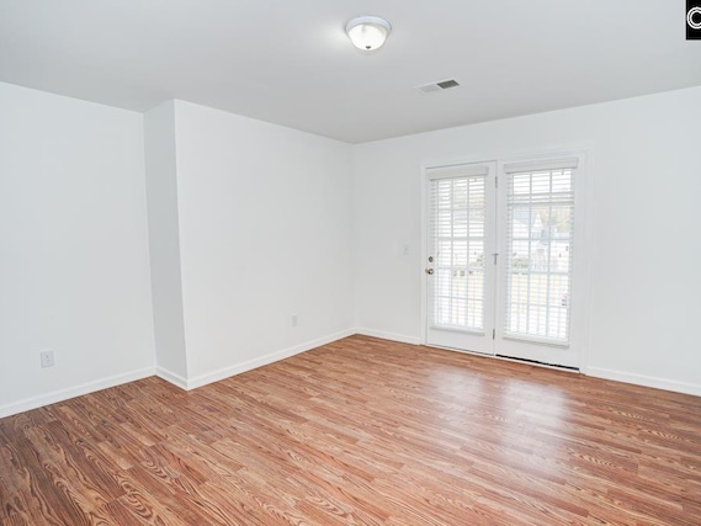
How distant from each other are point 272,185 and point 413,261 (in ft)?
6.14

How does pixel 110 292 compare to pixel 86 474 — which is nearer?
pixel 86 474

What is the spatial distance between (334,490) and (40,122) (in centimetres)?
348

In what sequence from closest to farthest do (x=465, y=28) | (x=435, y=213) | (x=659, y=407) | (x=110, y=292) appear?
(x=465, y=28), (x=659, y=407), (x=110, y=292), (x=435, y=213)

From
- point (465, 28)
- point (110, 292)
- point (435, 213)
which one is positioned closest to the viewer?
point (465, 28)

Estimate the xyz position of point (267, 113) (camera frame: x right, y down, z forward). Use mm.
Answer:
(-787, -1433, 3716)

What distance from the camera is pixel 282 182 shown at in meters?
4.22

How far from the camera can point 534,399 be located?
120 inches

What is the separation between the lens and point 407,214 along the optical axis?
4676mm

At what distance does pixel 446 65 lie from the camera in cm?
260

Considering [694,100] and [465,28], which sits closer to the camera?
[465,28]

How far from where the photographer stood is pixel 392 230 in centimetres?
482

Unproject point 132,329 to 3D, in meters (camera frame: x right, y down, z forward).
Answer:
(-2.05, 0.63, 3.70)

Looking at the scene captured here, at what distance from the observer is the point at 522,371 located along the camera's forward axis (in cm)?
367

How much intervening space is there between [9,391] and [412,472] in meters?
3.08

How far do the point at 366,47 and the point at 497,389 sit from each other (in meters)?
2.82

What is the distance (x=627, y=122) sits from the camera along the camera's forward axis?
3210 millimetres

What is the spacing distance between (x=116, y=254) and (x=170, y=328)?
823 millimetres

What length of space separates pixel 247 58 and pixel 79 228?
2093 millimetres

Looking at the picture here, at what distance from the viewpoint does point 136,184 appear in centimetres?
368

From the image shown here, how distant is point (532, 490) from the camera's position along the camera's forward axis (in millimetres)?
1988

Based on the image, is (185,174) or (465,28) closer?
(465,28)

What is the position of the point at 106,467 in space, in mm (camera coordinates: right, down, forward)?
(-1445, 1215, 2343)
